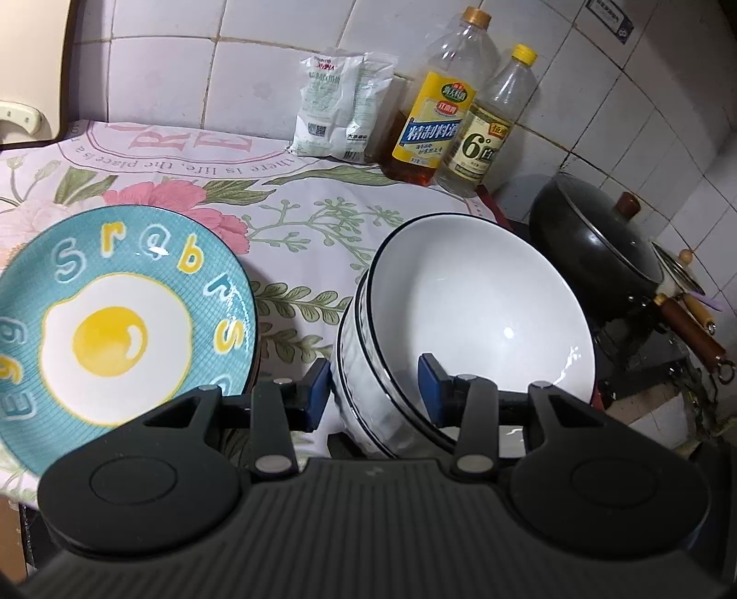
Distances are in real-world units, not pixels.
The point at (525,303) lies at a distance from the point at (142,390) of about 227 mm.
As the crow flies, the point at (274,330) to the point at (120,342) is 113 mm.
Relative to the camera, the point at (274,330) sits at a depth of 245 mm.
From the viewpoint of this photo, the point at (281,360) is 232 mm away.
